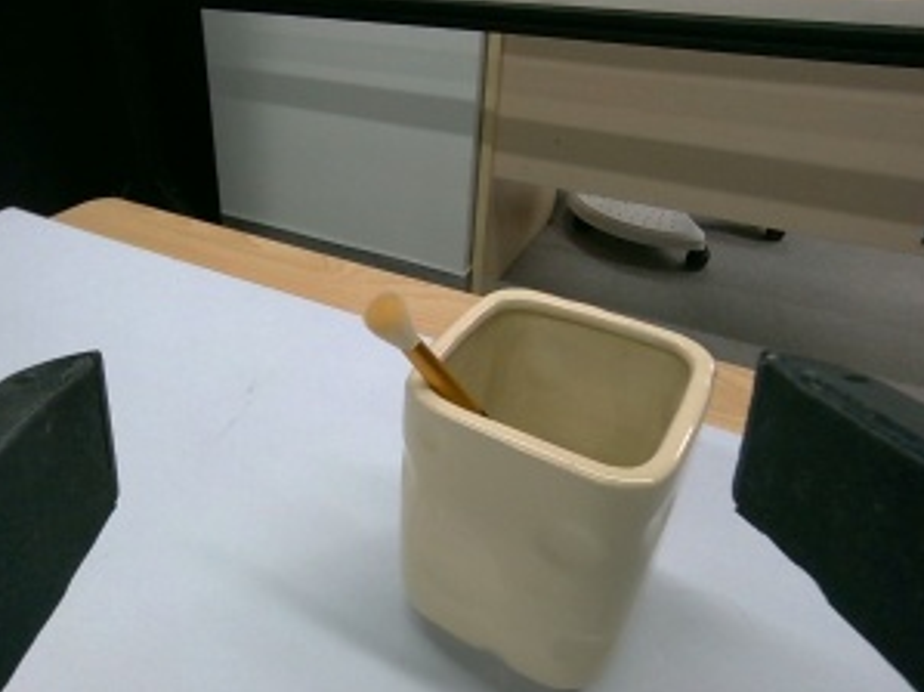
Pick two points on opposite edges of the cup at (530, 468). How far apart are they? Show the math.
Physical size ~ 12.5 cm
Edges: (469, 645), (587, 306)
Size in the image = sqrt((587 - 469)**2 + (645 - 306)**2) = 359 px
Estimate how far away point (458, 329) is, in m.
0.226
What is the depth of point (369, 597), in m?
0.263
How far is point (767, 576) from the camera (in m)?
0.268
